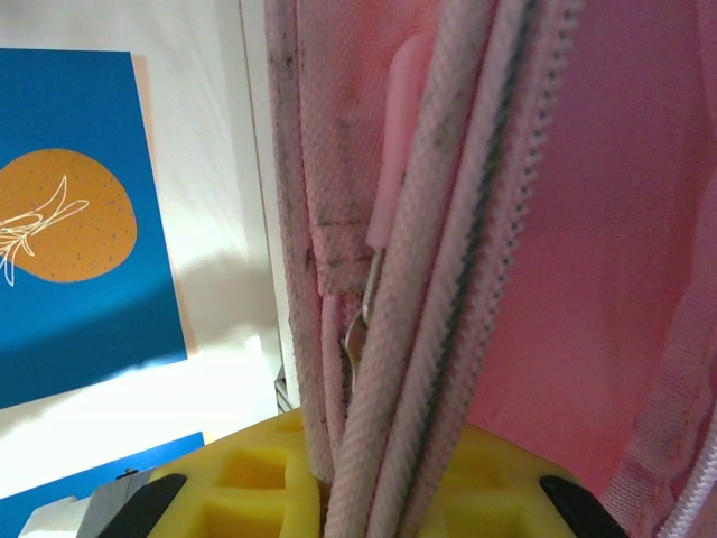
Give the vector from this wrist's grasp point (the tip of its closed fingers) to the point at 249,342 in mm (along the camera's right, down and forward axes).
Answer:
(-167, 80, 588)

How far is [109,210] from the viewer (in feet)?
1.813

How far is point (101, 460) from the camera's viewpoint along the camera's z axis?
60.8 cm

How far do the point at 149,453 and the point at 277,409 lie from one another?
0.653 ft

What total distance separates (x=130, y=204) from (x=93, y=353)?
0.203 meters

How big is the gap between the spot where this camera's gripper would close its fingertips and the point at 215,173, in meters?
0.569

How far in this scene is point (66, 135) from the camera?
515 mm

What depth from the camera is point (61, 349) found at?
0.557 metres

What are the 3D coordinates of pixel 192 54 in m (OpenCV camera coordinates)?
(-0.210, -0.274, 0.557)

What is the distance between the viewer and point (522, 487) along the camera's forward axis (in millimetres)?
61

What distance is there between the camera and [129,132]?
21.44 inches

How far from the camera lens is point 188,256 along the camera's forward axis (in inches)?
24.02

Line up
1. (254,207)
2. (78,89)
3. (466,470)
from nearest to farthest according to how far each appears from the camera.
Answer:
(466,470)
(78,89)
(254,207)

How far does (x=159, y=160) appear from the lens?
0.568 metres

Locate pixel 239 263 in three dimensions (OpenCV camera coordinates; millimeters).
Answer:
(-172, -8, 646)

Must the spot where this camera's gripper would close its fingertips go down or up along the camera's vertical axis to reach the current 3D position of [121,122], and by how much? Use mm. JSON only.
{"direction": "up", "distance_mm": 214}

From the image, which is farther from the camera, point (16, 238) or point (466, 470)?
point (16, 238)

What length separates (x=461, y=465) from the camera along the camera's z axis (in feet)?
0.233

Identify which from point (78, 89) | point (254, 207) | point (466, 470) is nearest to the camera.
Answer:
point (466, 470)

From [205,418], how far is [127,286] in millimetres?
239

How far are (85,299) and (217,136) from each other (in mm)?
273

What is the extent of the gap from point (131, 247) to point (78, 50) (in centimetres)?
23.5

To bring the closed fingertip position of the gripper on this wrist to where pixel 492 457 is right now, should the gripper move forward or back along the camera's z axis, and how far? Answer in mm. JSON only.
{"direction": "back", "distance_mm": 24}

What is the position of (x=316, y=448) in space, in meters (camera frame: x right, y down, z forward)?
(-0.006, 0.028, 0.068)

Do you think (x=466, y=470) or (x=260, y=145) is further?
(x=260, y=145)

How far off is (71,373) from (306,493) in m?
0.634

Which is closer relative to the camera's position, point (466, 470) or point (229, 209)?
point (466, 470)
